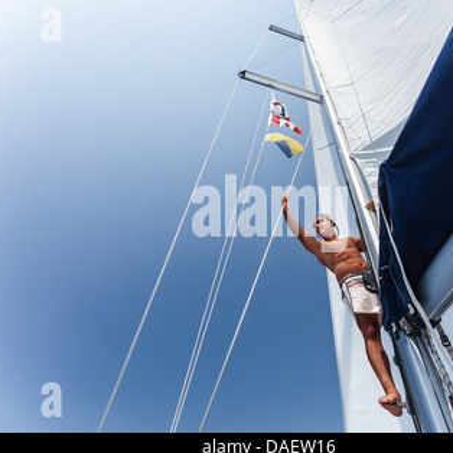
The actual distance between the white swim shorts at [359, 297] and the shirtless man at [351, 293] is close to 0.09 meters.
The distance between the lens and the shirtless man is 2.88 meters.
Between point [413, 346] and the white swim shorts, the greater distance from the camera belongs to the white swim shorts.
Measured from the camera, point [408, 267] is 2.17 meters away.
